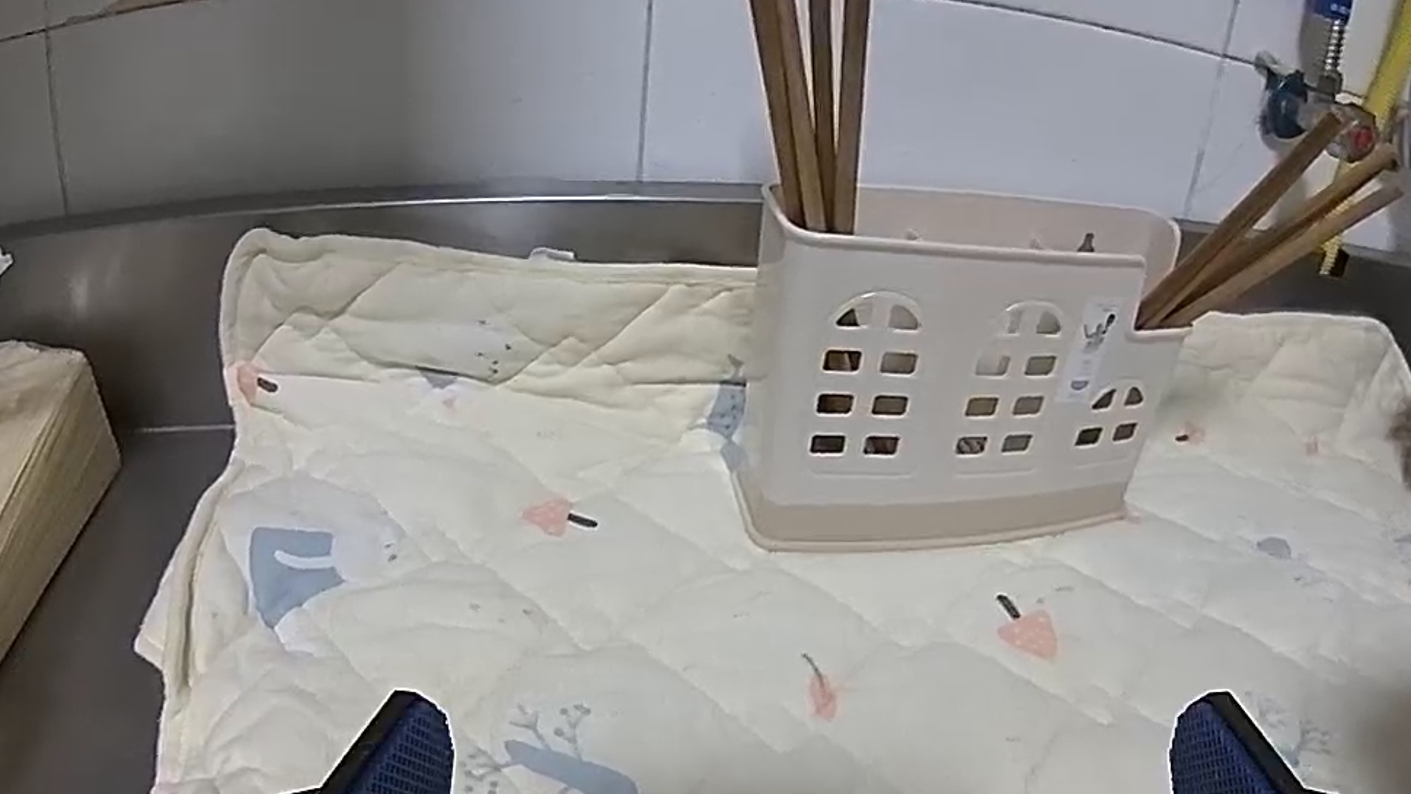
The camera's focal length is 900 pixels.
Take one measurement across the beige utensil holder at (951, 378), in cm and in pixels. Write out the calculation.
Physical size ≈ 15.5 cm
Opposite edges: (954, 544), (969, 194)
Apparent size = √((969 − 954)² + (544 − 194)²) = 350 px
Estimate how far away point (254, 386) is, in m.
0.379
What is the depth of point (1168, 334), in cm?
37.2
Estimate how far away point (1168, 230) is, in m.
0.394
